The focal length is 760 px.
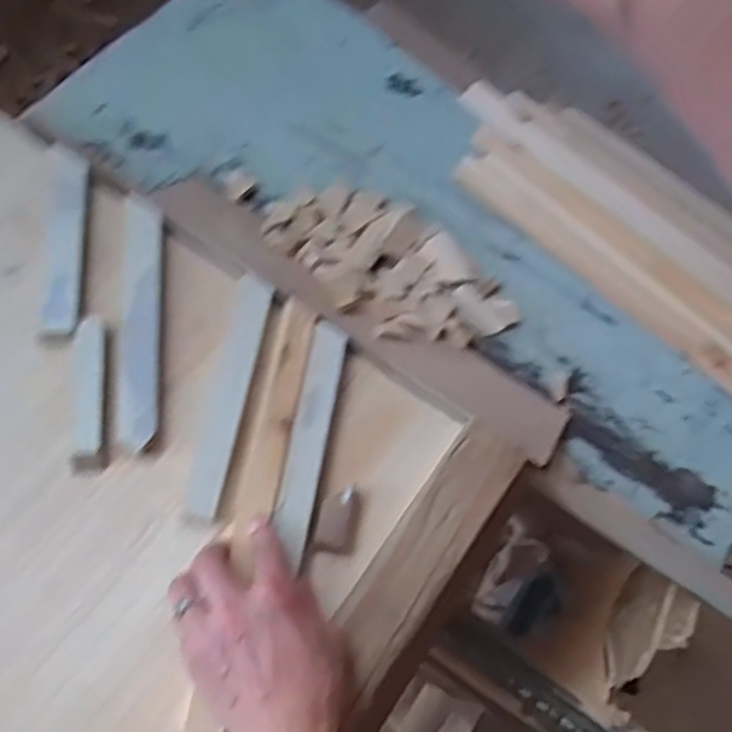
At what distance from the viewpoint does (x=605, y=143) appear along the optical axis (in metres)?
0.791

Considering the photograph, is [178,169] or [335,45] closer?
[178,169]

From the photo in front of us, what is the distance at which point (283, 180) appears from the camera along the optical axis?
0.797m

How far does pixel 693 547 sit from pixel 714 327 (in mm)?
209

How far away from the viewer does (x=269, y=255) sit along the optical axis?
2.294 feet

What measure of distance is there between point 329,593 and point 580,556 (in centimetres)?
34.3

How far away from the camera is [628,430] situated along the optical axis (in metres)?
0.695

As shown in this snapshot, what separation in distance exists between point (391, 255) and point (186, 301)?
20.4 centimetres

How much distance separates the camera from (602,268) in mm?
752

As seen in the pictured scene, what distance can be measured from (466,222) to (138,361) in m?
0.362

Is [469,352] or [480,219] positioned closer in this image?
[469,352]

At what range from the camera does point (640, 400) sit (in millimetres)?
707

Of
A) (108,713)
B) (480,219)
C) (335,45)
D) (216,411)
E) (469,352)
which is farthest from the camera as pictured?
(335,45)

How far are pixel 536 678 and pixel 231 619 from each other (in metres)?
0.357

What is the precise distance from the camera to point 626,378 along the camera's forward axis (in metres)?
0.717

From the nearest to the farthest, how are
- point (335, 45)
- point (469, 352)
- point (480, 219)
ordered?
point (469, 352) → point (480, 219) → point (335, 45)

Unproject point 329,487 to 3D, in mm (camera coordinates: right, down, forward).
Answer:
(-29, 95, 598)

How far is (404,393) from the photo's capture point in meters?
0.643

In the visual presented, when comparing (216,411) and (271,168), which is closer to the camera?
(216,411)

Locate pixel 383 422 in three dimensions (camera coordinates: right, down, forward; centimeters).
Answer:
(1.4, 4.6, 62.9)

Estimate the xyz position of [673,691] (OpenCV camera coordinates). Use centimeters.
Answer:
(50.8, 53.8, 125.7)

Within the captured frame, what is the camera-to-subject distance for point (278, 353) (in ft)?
2.066

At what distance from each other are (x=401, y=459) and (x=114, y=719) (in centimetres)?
27.7
